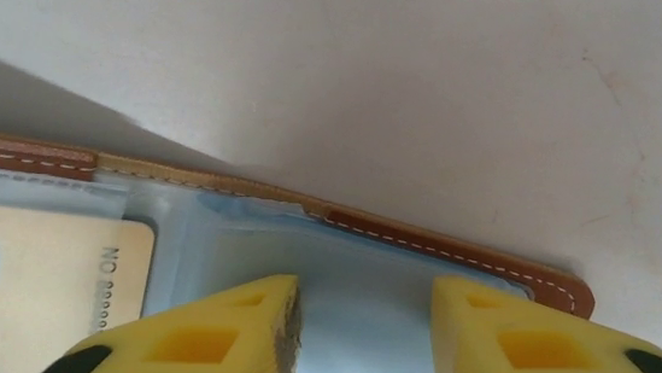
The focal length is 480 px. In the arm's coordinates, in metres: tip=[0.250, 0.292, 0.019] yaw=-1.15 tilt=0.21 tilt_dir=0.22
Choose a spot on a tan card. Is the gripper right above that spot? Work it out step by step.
Tan card: at (59, 278)
Where the gripper would land: (365, 297)
Gap right in the image ≈ -0.058 m
Gap up in the image ≈ 0.006 m
Image right, in the arm's axes = (cos(yaw), sin(yaw)) = (cos(-1.15), sin(-1.15)) = (0.408, -0.913)
Image up, in the arm's axes = (-sin(yaw), cos(yaw)) = (0.913, 0.408)
Move = gap right * image right + gap up * image up = -0.058 * (0.408, -0.913) + 0.006 * (0.913, 0.408) = (-0.018, 0.055) m
Target = tip + move = (0.250, 0.292) + (-0.018, 0.055) = (0.232, 0.347) m
Length of the move = sqrt((-0.018)^2 + 0.055^2) = 0.058 m
Lined up (within 0.02 m)? 0.058 >= 0.02, so no
